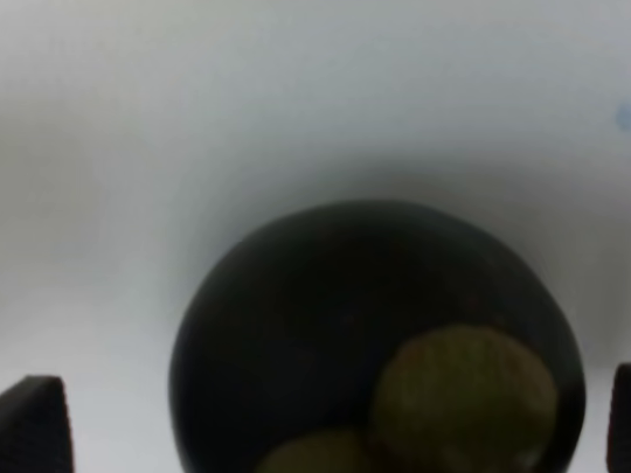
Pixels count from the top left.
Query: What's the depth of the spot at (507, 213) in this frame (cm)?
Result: The camera is 13.0 cm from the spot at (507, 213).
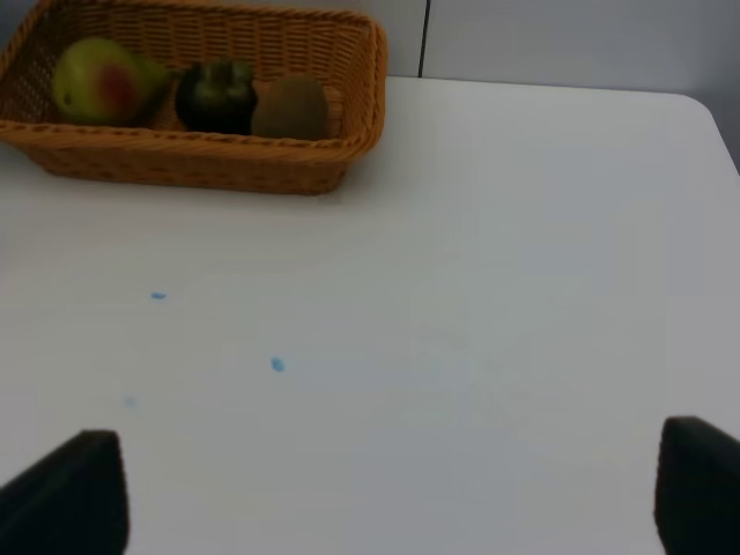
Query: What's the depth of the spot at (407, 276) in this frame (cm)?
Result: The camera is 53.4 cm from the spot at (407, 276).
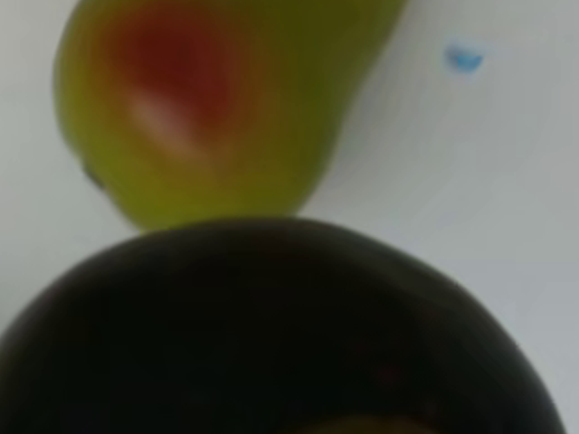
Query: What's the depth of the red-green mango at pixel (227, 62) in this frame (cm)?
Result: The camera is 24.1 cm from the red-green mango at pixel (227, 62).
